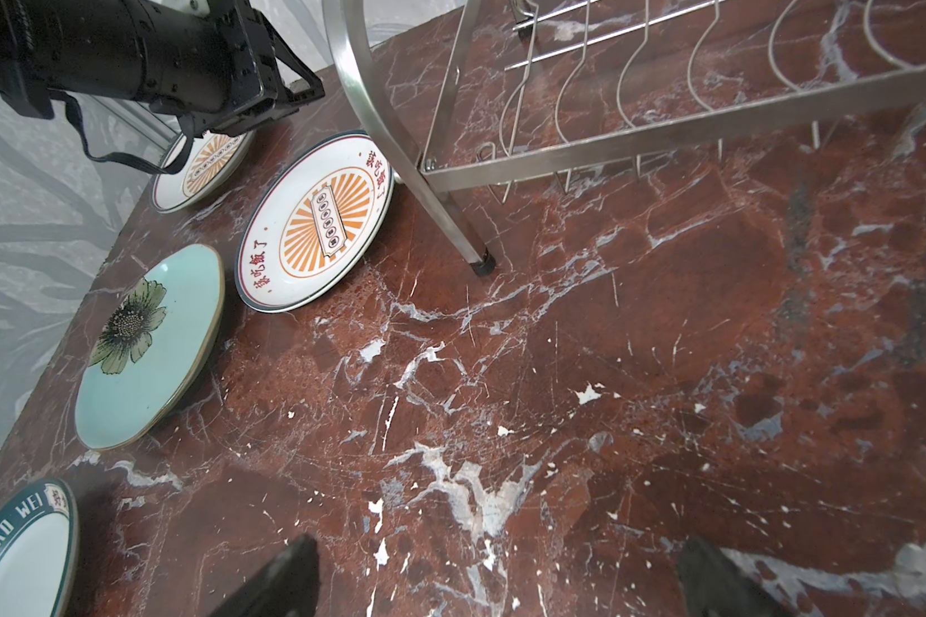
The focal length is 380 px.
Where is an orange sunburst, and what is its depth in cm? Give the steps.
Pixel: (305, 260)
Edges: (289, 274), (362, 169)
Span in the image = √((362 - 289)² + (274 - 169)²) = 128 px
Physical span ≈ 11.2 cm
Depth = focal length · physical span / span in the image = 380 · 11.2 / 128 = 33.2 cm
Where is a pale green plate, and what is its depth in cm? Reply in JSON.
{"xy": [152, 347], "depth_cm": 38.4}
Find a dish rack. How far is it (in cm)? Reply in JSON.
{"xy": [506, 163], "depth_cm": 16.7}
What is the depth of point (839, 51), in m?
0.215
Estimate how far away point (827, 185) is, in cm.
19.2
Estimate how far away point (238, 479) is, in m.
0.279
